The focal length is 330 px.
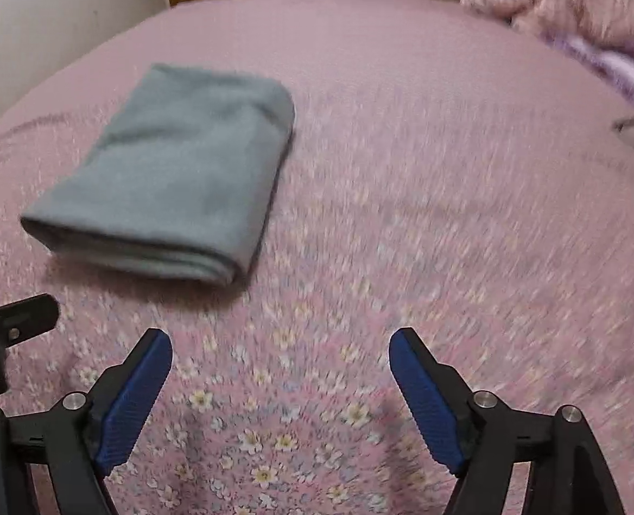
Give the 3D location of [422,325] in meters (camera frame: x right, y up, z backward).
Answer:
(0.056, -0.036, -0.168)

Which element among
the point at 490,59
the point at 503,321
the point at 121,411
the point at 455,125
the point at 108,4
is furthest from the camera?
the point at 108,4

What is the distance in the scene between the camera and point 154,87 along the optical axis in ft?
0.775

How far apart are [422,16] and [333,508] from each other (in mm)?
971

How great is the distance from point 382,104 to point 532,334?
0.262 meters

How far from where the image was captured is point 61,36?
3.974 feet

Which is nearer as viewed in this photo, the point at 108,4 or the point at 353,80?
the point at 353,80

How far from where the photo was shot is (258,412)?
0.144 m

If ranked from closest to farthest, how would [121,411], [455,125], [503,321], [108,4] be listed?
[121,411] < [503,321] < [455,125] < [108,4]

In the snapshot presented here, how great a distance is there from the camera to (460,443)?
0.067 meters

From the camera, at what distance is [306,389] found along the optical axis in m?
0.151

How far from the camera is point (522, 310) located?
16.9 cm

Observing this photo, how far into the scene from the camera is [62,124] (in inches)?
14.02

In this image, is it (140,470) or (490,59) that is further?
(490,59)

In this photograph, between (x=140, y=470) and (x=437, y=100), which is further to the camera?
(x=437, y=100)

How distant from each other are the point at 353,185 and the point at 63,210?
198 mm

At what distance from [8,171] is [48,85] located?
16.34 inches

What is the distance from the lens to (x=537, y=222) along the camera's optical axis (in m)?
0.211

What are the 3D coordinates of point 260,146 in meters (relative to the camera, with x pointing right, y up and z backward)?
(-0.038, 0.075, -0.214)

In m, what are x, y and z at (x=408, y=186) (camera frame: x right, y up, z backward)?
(0.068, 0.051, -0.234)

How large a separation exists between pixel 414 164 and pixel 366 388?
17.7 cm

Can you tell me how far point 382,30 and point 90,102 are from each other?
21.73 inches

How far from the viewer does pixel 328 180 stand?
238mm
